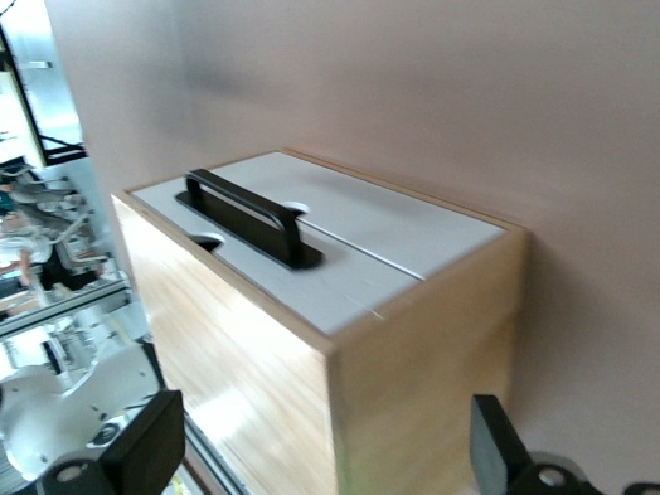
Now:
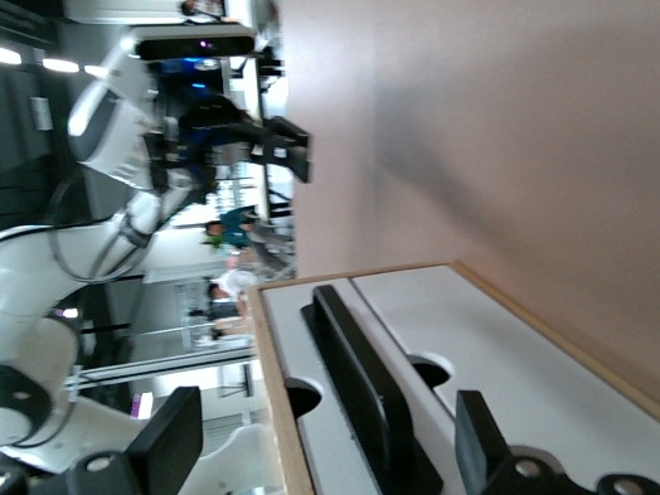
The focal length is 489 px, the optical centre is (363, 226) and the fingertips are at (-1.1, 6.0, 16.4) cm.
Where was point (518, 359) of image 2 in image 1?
[348, 194]
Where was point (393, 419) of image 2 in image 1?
[287, 226]
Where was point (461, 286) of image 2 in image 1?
[294, 161]
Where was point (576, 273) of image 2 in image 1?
[374, 131]
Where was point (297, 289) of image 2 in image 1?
[161, 185]
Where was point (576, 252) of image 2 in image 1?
[371, 116]
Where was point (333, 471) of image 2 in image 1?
[252, 268]
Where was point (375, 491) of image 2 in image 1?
[284, 268]
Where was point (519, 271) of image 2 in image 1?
[335, 141]
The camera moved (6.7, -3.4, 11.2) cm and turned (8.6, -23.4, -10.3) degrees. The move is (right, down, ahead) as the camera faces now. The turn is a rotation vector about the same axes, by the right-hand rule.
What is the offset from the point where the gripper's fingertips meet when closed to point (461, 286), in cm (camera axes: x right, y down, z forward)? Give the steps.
Match in image 1: (294, 161)
Lens distortion: small
Corrected for the turn = (294, 161) rotated by (-8.6, 23.4, 10.3) degrees = (503, 242)
Parallax in y = 242 - 286 = -44 px
Pixels from centre = 242 - 226 = 16 px
Depth = (focal length * move down - pixels from centre * move ahead) / parallax = (489 * (-3.4) - 16 * 11.2) / (-44) = (-1662.6 - 179.2) / (-44) = -1841.8 / (-44) = 41.9 cm
Right of the camera = (x - centre x) * depth / focal length = (461 - 363) * 41.9 / 489 = 8.4 cm
Down from the camera = (y - centre y) * depth / focal length = (286 - 226) * 41.9 / 489 = 5.1 cm
Offset = (right, down, depth) - fingertips = (8.4, 5.1, 41.9) - (-1.1, 6.0, 16.4) = (9.5, -0.9, 25.5) cm
Between the fingers? no
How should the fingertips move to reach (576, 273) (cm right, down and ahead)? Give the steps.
Match in image 1: (374, 131)
Lens distortion: small
Corrected for the turn = (374, 131) rotated by (-8.6, 23.4, 10.3) degrees = (597, 223)
Parallax in y = 223 - 273 = -50 px
Pixels from centre = 223 - 226 = -3 px
Depth = (focal length * move down - pixels from centre * move ahead) / parallax = (489 * (-3.4) - (-3) * 11.2) / (-50) = (-1662.6 - (-33.6)) / (-50) = -1629 / (-50) = 32.6 cm
Right of the camera = (x - centre x) * depth / focal length = (576 - 363) * 32.6 / 489 = 14.2 cm
Down from the camera = (y - centre y) * depth / focal length = (273 - 226) * 32.6 / 489 = 3.1 cm
Offset = (right, down, depth) - fingertips = (14.2, 3.1, 32.6) - (-1.1, 6.0, 16.4) = (15.3, -2.9, 16.2) cm
Between the fingers? no
